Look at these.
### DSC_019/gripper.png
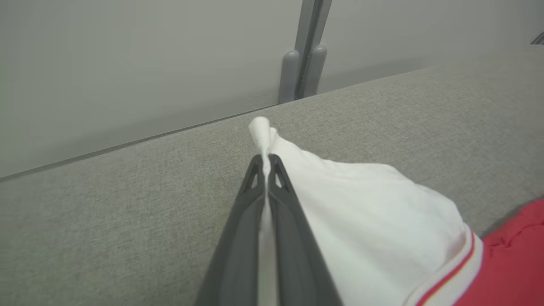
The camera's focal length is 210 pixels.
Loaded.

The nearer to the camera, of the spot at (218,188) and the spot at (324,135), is the spot at (218,188).
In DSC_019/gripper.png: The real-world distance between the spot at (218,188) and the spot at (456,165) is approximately 20 cm.
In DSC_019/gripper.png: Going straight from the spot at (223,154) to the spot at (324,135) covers 9 cm.
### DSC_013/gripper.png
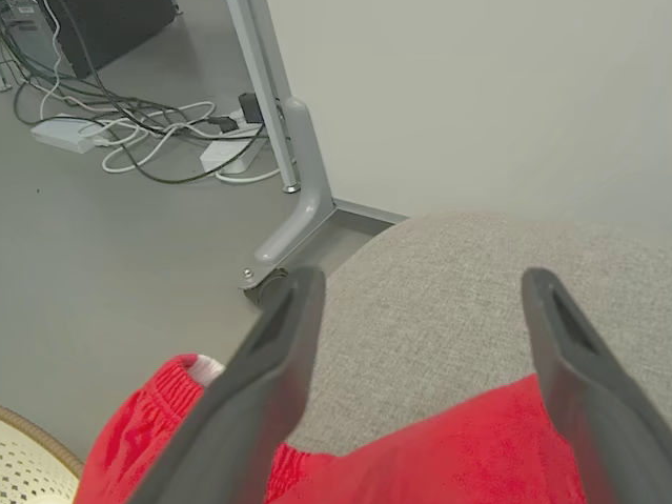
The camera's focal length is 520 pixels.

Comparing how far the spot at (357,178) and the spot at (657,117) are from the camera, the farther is the spot at (357,178).
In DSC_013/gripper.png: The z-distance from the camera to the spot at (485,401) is 16 cm.
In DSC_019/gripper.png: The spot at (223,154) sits 17 cm from the camera.
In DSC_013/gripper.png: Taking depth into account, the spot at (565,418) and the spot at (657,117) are 50 cm apart.
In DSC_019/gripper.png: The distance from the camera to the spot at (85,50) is 27 cm.
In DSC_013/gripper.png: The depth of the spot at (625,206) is 54 cm.
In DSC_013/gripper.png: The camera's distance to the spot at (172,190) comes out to 113 cm.
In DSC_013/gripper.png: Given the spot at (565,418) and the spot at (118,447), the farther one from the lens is the spot at (118,447).
